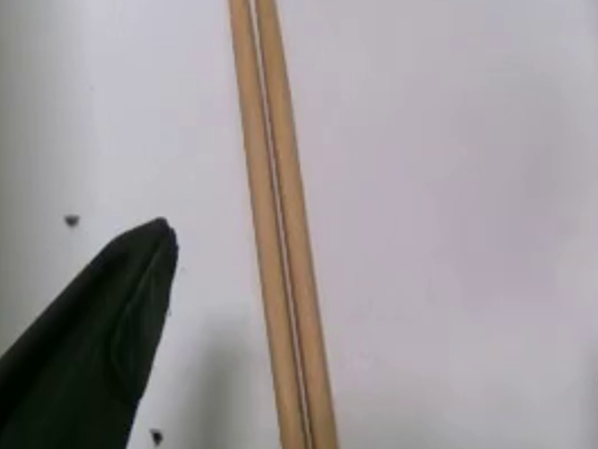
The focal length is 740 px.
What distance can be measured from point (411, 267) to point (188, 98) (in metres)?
0.074

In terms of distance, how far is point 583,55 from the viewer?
0.700 ft

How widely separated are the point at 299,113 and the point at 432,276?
0.056 m

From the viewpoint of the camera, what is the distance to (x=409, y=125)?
0.670 feet

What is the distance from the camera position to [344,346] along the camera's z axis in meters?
0.185

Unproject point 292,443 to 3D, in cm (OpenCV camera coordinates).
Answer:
(-0.1, 5.3, 17.7)

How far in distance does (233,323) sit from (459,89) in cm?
9.1

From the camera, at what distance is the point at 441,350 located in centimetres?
18.5

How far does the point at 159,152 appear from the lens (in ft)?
0.652

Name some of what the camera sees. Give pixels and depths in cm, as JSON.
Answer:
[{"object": "drawer floor", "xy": [454, 242], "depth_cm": 19.4}]

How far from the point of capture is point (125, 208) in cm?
19.4

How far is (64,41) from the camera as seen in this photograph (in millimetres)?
206

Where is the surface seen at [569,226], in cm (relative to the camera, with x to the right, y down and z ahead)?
(7.5, 0.1, 19.7)

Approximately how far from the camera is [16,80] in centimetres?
20.3
